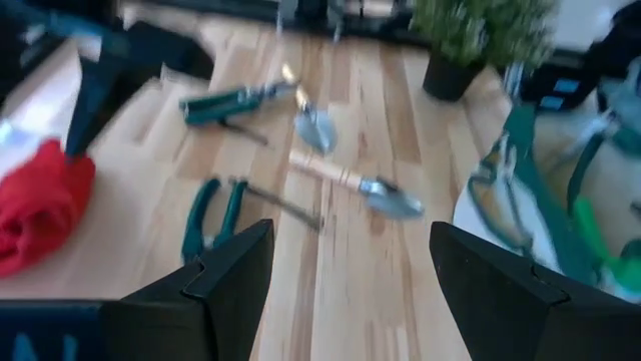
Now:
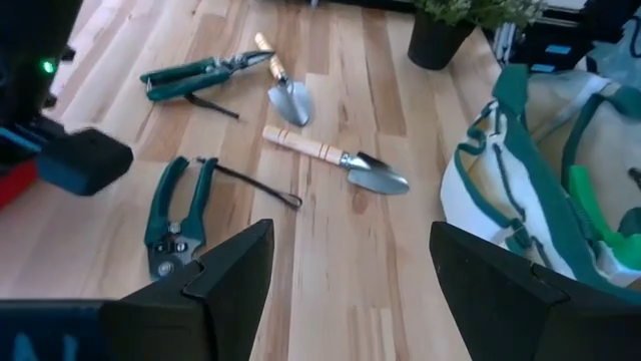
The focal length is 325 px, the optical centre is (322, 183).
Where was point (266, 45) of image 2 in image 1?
[292, 76]
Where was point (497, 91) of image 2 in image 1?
[508, 125]
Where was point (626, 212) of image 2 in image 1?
[627, 242]
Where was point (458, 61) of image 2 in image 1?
[470, 95]
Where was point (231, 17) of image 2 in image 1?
[260, 50]
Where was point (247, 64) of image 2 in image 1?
[275, 93]
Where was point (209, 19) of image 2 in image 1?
[240, 51]
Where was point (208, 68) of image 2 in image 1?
[240, 97]
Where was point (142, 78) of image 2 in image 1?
[180, 104]
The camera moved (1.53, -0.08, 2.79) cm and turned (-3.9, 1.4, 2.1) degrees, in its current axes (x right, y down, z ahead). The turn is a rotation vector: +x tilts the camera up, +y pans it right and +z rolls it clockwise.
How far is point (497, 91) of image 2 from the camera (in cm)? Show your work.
Match in image 1: (508, 125)
Lens distortion: small
With the camera's turn undone = (508, 125) rotated by (3.9, -1.4, -2.1) degrees = (498, 96)
Disparity in y = 96 - 91 = 5 px, too small to triangulate
Depth by eye ≈ 24.4 cm
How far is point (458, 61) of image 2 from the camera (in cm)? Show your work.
Match in image 1: (470, 95)
Lens distortion: small
With the camera's turn undone = (470, 95) rotated by (3.9, -1.4, -2.1) degrees = (460, 67)
Disparity in y = 67 - 61 = 6 px, too small to triangulate
Depth by eye ≈ 53.4 cm
